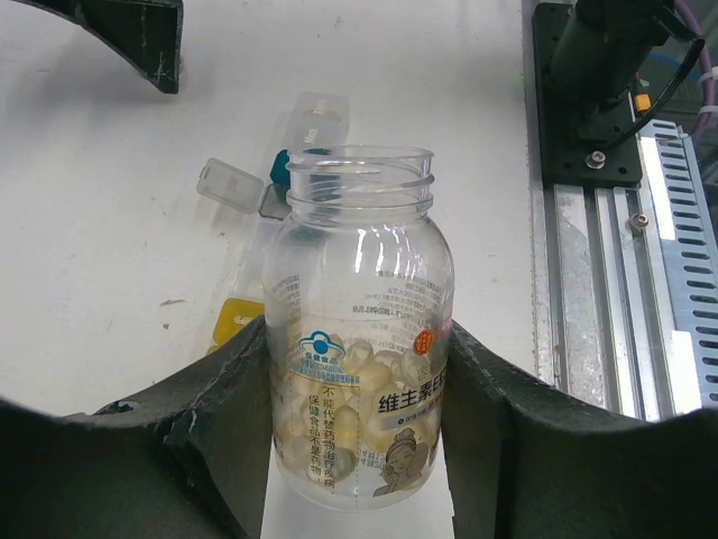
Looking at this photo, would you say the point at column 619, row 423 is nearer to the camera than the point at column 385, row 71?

yes

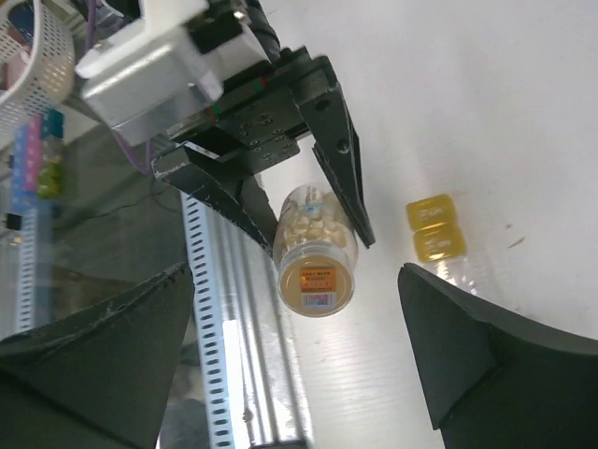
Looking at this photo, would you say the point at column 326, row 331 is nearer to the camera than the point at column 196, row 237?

yes

